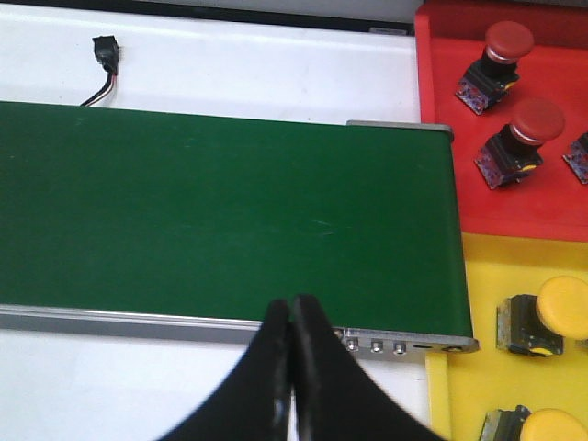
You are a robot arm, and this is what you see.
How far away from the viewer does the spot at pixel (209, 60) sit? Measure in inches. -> 18 inches.
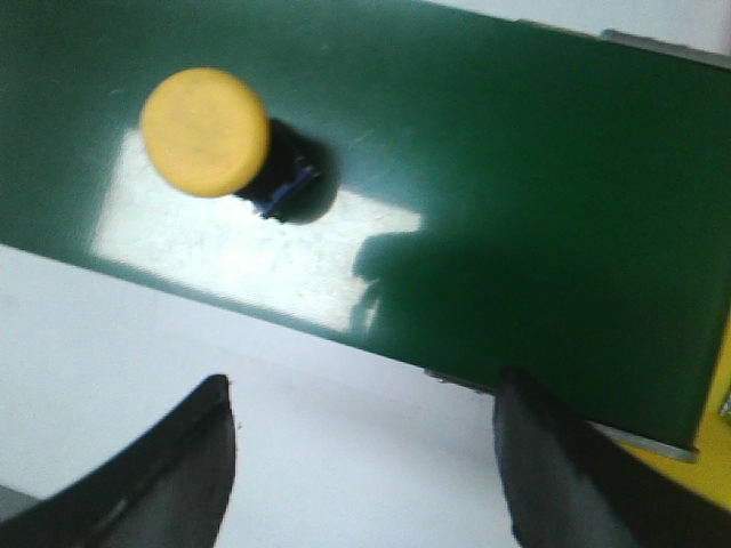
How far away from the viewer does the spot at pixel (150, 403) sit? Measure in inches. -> 12 inches.
